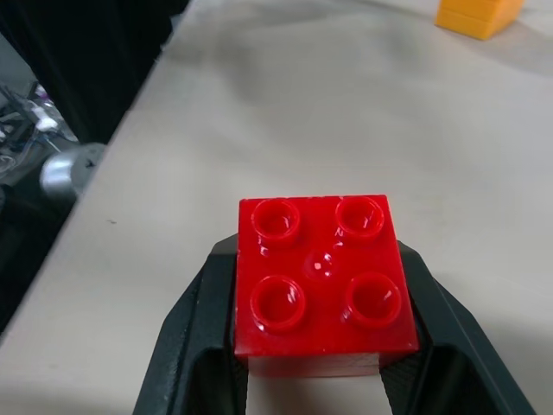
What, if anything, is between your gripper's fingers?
A red toy block with four studs
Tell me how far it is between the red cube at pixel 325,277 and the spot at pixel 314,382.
approx. 0.034 m
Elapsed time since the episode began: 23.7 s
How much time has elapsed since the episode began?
23.7 seconds
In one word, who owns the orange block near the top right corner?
Unknown
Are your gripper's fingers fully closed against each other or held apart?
Held apart
